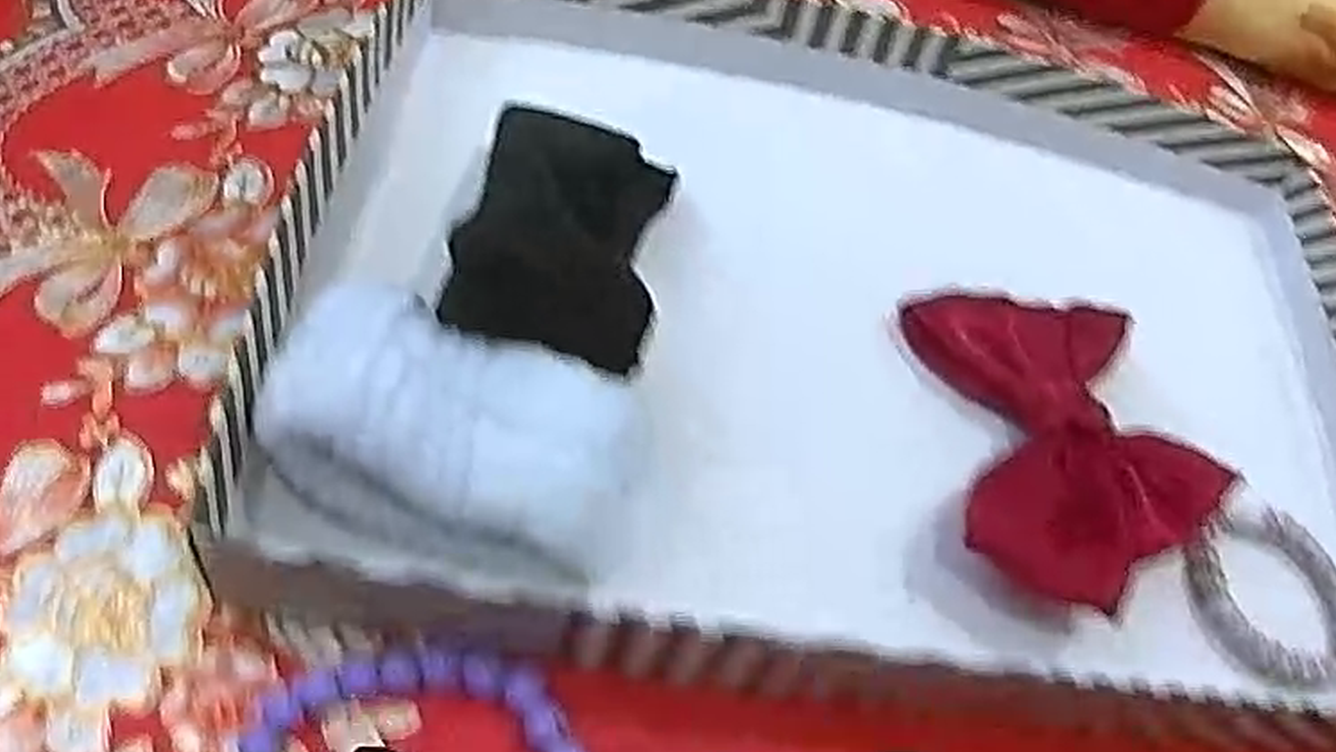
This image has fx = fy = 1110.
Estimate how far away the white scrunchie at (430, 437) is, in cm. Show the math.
True size ~ 7.9 cm
Edge pixels: (271, 365), (617, 506)
Size in the image = sqrt((617 - 271)**2 + (506 - 365)**2) = 374 px
Distance = focal length * true size / size in the image = 1110 * 7.9 / 374 = 23.4 cm
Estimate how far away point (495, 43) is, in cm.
34.2
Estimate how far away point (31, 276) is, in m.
0.276
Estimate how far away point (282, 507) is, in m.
0.236
